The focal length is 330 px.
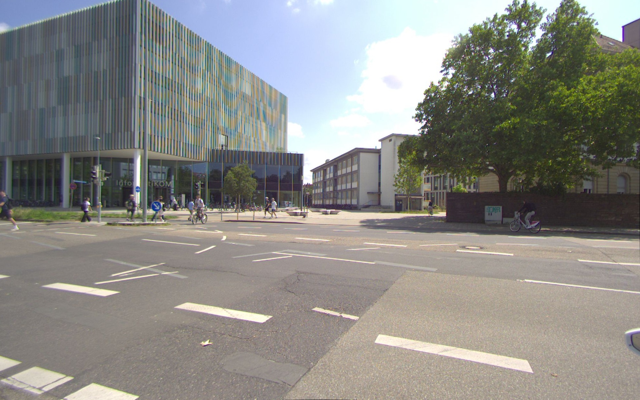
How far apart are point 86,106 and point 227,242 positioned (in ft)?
165

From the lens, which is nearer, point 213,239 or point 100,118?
point 213,239

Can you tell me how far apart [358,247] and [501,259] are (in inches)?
144

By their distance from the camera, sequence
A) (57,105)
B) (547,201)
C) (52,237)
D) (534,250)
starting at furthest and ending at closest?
(57,105), (547,201), (52,237), (534,250)

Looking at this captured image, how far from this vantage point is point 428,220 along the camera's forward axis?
25.7m

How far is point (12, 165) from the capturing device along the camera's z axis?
61.3 m

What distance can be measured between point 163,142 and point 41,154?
89.0ft

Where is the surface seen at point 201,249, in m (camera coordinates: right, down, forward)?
(-3.30, 1.23, 8.93)

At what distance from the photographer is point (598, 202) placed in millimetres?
23450

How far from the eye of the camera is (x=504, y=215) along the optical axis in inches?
978

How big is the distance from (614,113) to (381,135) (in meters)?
42.1

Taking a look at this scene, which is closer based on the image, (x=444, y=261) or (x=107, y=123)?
(x=444, y=261)

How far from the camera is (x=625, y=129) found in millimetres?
18538

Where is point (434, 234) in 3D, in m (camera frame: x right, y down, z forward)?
(4.59, 1.28, 13.49)

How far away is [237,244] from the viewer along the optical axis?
388 inches

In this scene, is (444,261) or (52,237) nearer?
(444,261)

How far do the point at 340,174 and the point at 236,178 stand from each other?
119 ft

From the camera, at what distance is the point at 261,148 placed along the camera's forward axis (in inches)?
2931

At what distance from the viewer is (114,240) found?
1037cm

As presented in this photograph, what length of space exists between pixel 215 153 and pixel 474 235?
5199 cm

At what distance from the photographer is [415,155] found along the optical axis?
31.1 metres

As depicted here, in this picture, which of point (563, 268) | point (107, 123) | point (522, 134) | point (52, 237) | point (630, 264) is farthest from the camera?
point (107, 123)

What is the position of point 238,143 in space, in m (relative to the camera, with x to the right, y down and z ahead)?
(-16.87, -11.43, 65.90)
